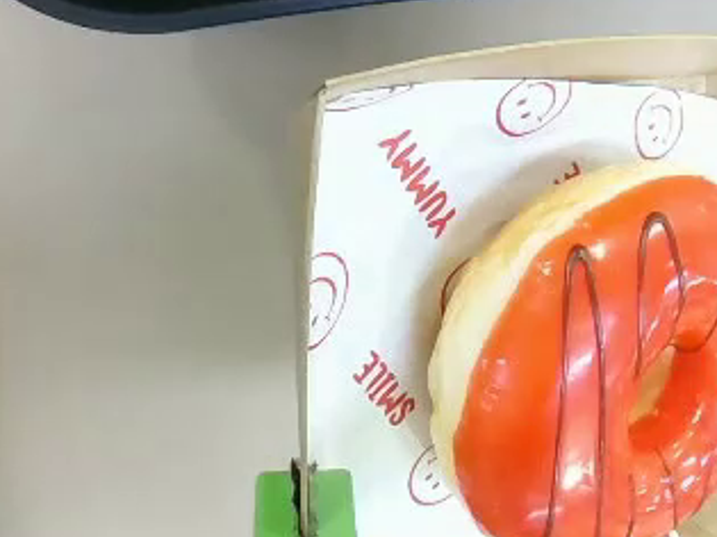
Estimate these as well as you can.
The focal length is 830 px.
Question: I want to know how far point (624,19) is from the camera. Round it.
Answer: Its depth is about 33 cm.

Question: how far away is point (73,137) from point (624,19)
Round it.
Answer: The distance is about 24 cm.

Question: How far does the camera sit from point (504,483)? Round it.
Answer: 15 cm from the camera.

Question: depth of point (73,137)
Round it.
Answer: Estimated at 31 cm.

Question: From this vantage point, how far off is point (237,287)? Round it.
Answer: 34 cm, roughly.

Question: How much distance separates the camera from point (278,142)? Round it.
Answer: Point (278,142) sits about 32 cm away.

